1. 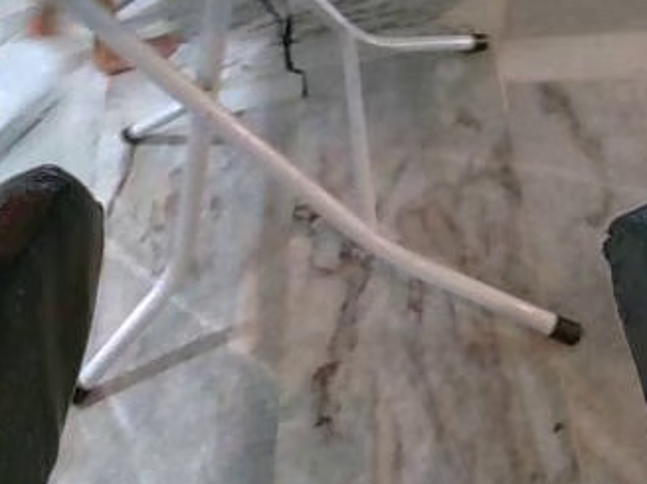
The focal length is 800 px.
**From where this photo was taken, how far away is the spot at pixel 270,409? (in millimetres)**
around 941 mm

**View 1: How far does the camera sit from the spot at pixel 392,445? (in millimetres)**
around 874 mm

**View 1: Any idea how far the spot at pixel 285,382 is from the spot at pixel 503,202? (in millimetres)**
around 361 mm

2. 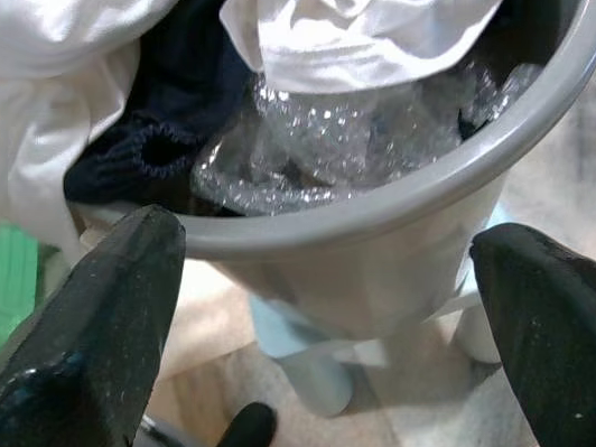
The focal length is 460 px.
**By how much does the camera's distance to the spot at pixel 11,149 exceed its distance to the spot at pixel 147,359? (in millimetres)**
around 109 mm

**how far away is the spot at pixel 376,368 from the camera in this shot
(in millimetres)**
around 708 mm

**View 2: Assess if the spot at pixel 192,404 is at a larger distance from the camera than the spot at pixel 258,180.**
yes

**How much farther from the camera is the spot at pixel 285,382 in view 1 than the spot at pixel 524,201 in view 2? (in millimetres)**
182 mm

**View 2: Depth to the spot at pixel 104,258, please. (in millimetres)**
around 75 mm

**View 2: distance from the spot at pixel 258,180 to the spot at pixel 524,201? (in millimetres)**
around 697 mm

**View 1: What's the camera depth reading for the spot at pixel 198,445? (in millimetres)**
around 935 mm

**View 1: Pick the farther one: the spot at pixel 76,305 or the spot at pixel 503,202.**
the spot at pixel 503,202

